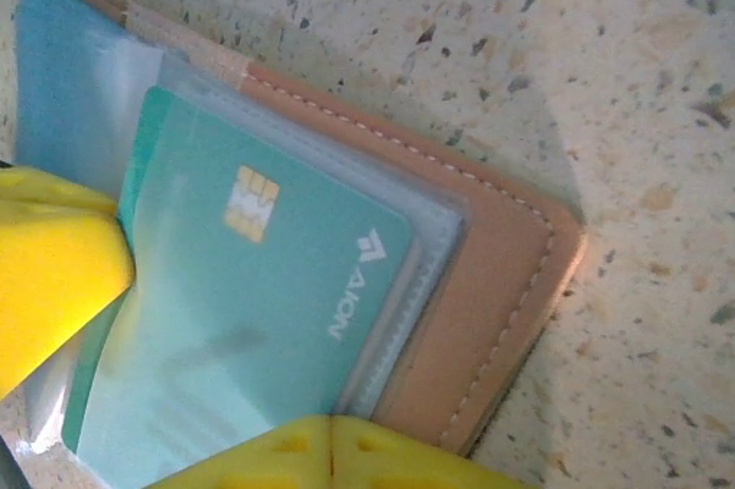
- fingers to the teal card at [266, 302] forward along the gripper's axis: 0.4 in
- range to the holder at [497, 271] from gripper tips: 1.6 in
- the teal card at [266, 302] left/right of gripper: left
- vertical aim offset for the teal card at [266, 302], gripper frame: up: 0.8 in
